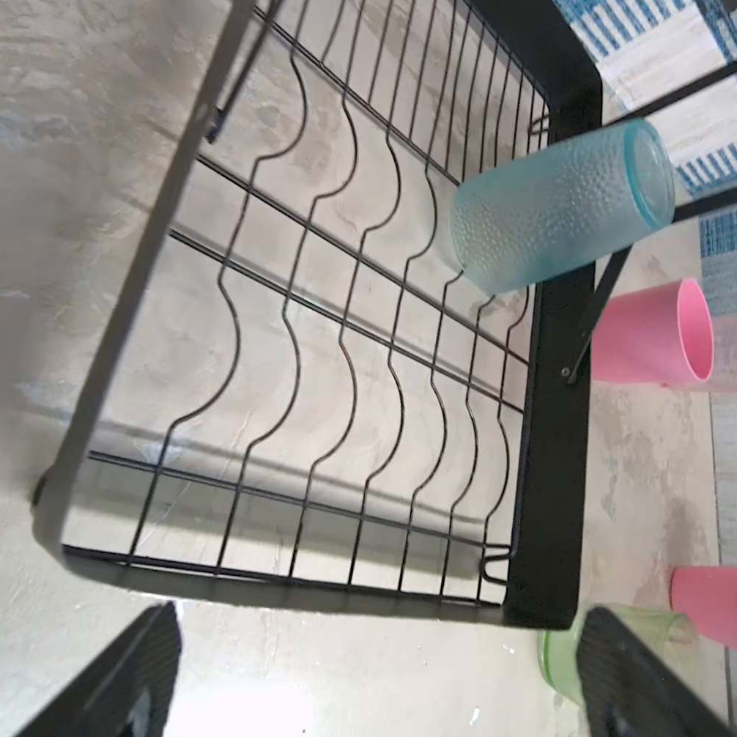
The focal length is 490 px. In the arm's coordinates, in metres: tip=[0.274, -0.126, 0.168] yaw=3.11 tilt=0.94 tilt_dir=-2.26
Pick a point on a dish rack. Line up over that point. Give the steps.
Dish rack: pixel (325, 445)
Going straight down, the gripper lands at: (136, 550)
Gap right in the image: about 0.091 m
Gap up in the image: about 0.044 m
Image right, in the arm's axes = (cos(yaw), sin(yaw)) = (cos(3.11), sin(3.11)) = (-1.000, 0.032)
Image up, in the arm's axes = (-sin(yaw), cos(yaw)) = (-0.032, -1.000)
Move = gap right * image right + gap up * image up = 0.091 * (-1.000, 0.032) + 0.044 * (-0.032, -1.000) = (-0.092, -0.041) m
New position = tip + move = (0.274, -0.126) + (-0.092, -0.041) = (0.182, -0.167) m
Distance to move = sqrt((-0.092)^2 + (-0.041)^2) = 0.101 m
Already lined up (within 0.02 m)? 0.101 >= 0.02, so no
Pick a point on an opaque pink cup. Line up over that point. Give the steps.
Opaque pink cup: pixel (652, 341)
Going straight down, the gripper lands at: (136, 550)
Gap right in the image: about 0.346 m
Gap up in the image: about 0.123 m
Image right, in the arm's axes = (cos(yaw), sin(yaw)) = (cos(3.11), sin(3.11)) = (-1.000, 0.032)
Image up, in the arm's axes = (-sin(yaw), cos(yaw)) = (-0.032, -1.000)
Move = gap right * image right + gap up * image up = 0.346 * (-1.000, 0.032) + 0.123 * (-0.032, -1.000) = (-0.350, -0.112) m
New position = tip + move = (0.274, -0.126) + (-0.350, -0.112) = (-0.076, -0.238) m
Distance to move = sqrt((-0.350)^2 + (-0.112)^2) = 0.367 m
Already lined up (within 0.02 m)? 0.367 >= 0.02, so no
